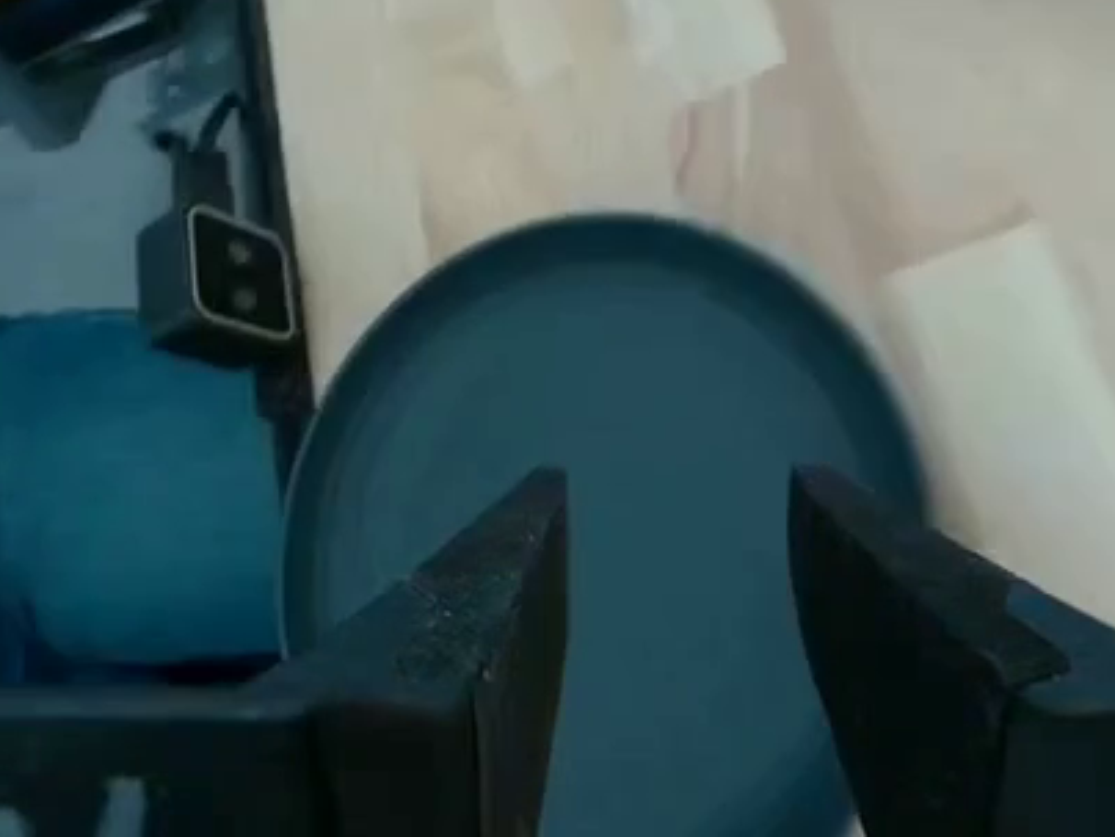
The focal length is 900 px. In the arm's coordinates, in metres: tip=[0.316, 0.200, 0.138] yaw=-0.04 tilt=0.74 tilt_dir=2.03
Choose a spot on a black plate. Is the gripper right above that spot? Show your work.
Black plate: at (614, 352)
Spot straight below the gripper: (864, 555)
Error right in the picture ≈ -0.069 m
Error up in the picture ≈ 0.061 m
Picture right, in the arm's axes = (cos(yaw), sin(yaw)) = (cos(-0.04), sin(-0.04)) = (0.999, -0.040)
Picture up, in the arm's axes = (-sin(yaw), cos(yaw)) = (0.040, 0.999)
Move = error right × picture right + error up × picture up = -0.069 × (0.999, -0.040) + 0.061 × (0.040, 0.999) = (-0.066, 0.064) m
Goal = tip + move = (0.316, 0.200) + (-0.066, 0.064) = (0.250, 0.264) m
Distance to move = √((-0.066)² + 0.064²) = 0.092 m
Lined up (within 0.02 m)? 0.092 ≥ 0.02, so no
